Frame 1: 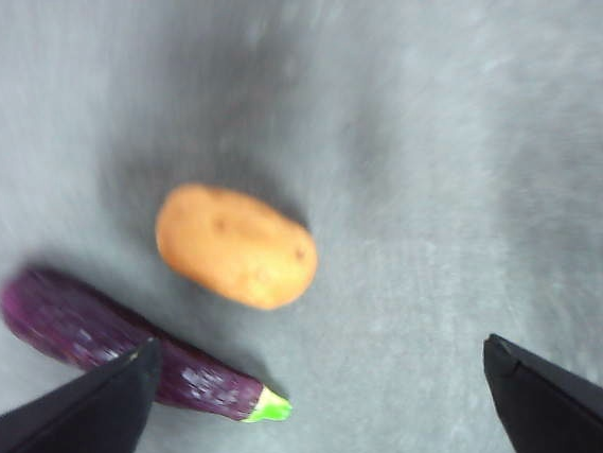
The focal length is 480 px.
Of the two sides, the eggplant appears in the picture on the left.
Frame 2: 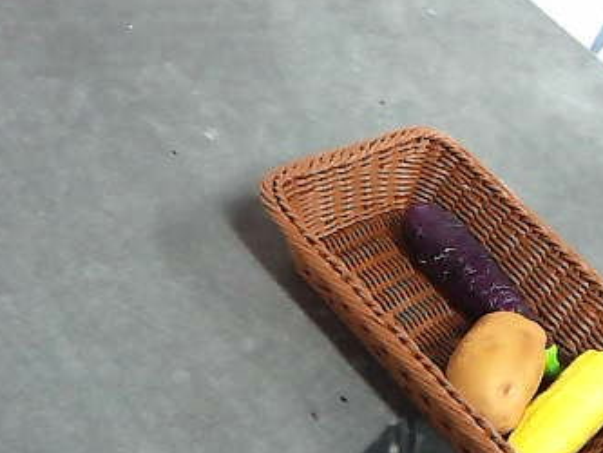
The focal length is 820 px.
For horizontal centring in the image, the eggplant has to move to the left.
